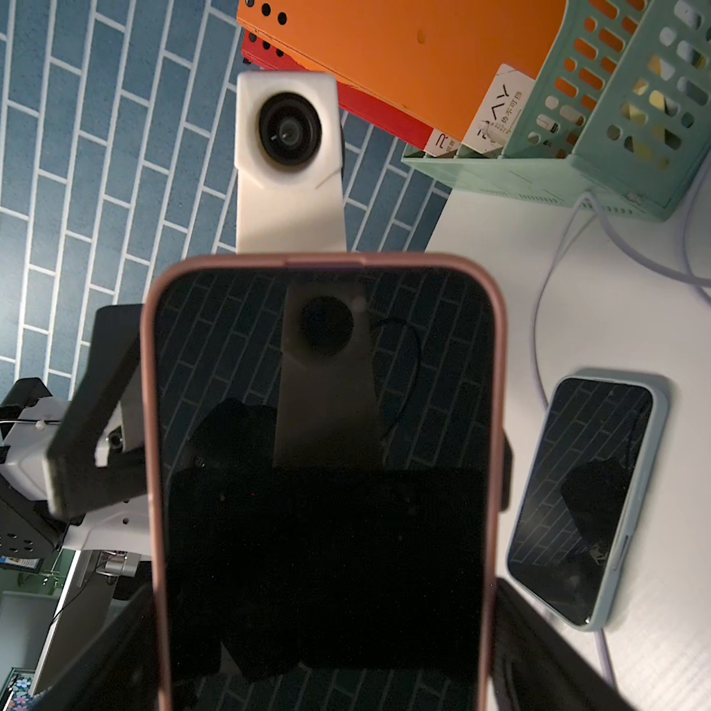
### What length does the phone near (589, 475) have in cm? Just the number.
14.9

